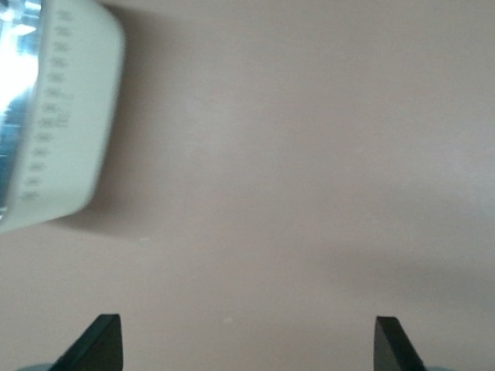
measured fingertip distance to the toaster:
12.4 in
